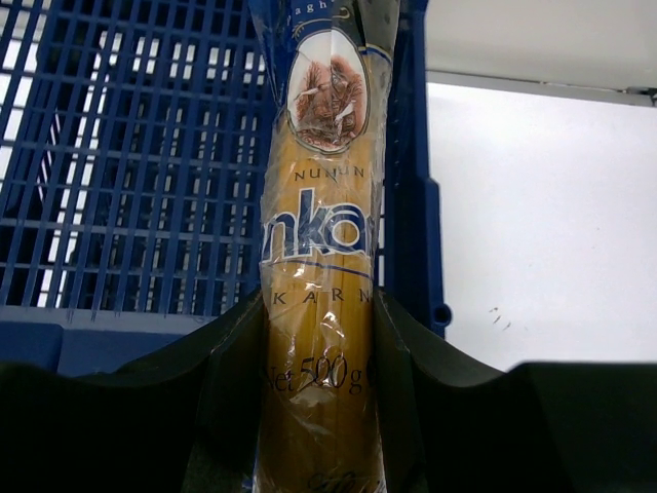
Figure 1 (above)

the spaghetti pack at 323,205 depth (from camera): 129mm.
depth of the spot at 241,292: 200mm.
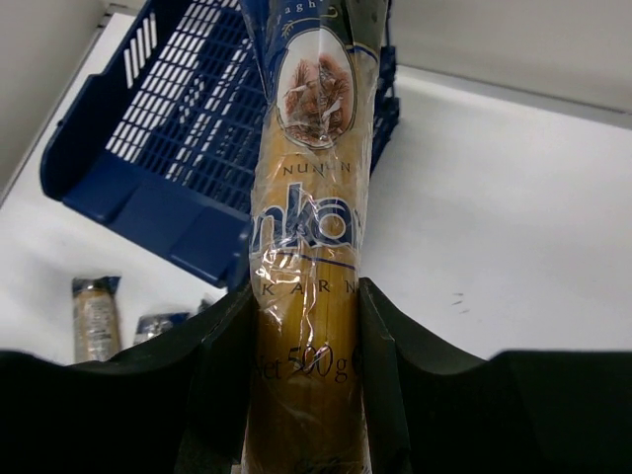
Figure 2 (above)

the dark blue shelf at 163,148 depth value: 409mm.
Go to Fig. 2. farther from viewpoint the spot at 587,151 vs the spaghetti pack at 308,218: The spot at 587,151.
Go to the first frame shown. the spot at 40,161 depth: 205mm.
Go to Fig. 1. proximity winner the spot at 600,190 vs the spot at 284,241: The spot at 284,241.
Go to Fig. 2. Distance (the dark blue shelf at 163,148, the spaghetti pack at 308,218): 337mm.
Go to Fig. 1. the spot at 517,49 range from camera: 512mm.
